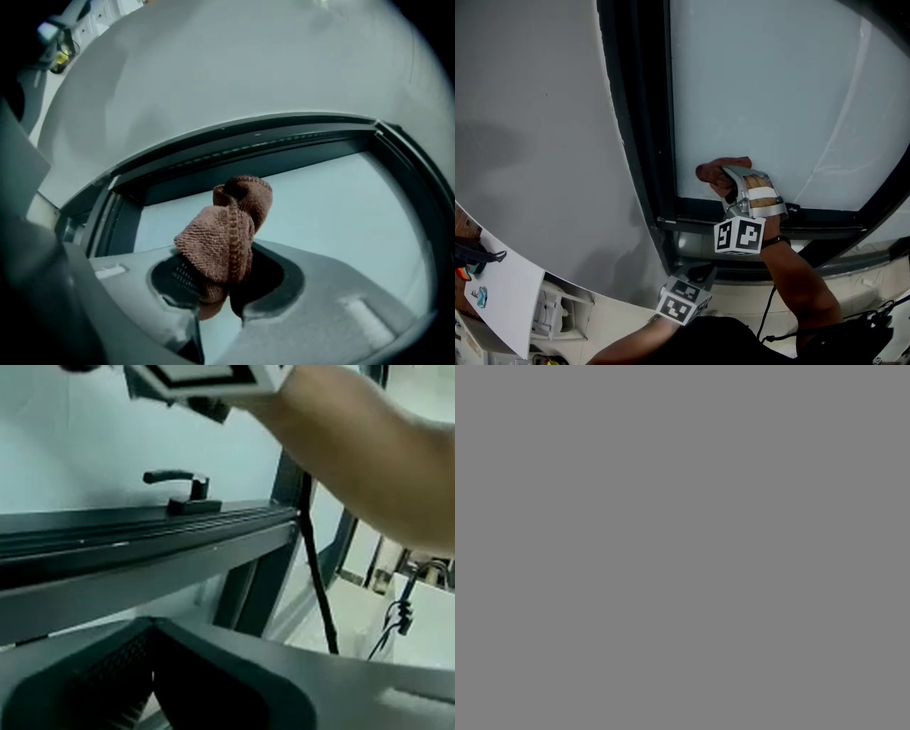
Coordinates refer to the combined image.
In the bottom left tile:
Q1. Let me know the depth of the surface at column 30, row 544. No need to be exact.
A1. Approximately 19 cm

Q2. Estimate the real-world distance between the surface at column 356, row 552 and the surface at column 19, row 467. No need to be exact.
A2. Approximately 356 cm

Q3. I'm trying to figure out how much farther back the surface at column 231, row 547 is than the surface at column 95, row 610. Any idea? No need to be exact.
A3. Approximately 22 cm

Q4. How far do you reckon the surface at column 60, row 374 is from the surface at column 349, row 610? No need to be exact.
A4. Approximately 291 cm

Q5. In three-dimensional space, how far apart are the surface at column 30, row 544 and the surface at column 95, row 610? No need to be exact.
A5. Approximately 12 cm

